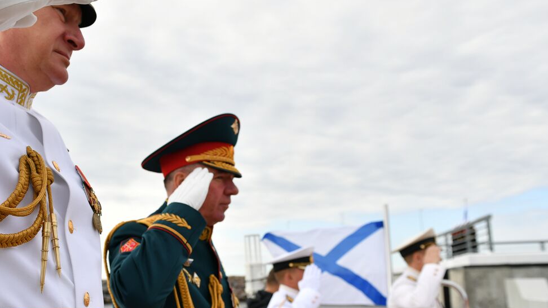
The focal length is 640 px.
How long is it, the sailor cap located at (292,259)? Tell me briefly.
Roughly 0.25 m at its longest.
What depth does the camera see the sailor cap located at (292,259) at? Answer in a sentence.
It's about 3.46 m away.
Looking at this photo, what's the depth of the white glove located at (10,0)? Tell me briefly.
0.86 m, roughly.
